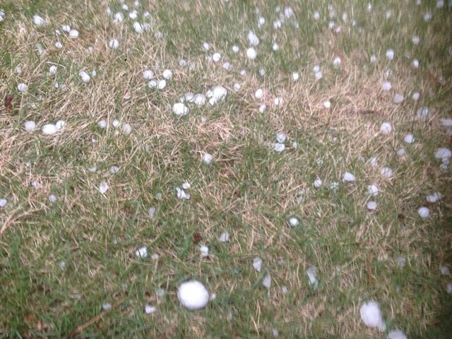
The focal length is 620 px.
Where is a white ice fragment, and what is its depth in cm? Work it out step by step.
Position in the image: (193, 295)
Edge pixels: (179, 287), (207, 302)
Apparent size = √((207 - 179)² + (302 - 287)²) = 32 px
True size ≈ 2.9 cm
Depth = focal length × true size / apparent size = 620 × 2.9 / 32 = 56.2 cm
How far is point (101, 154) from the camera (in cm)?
64.1
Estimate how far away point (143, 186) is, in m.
0.62
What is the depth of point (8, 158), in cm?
62.7
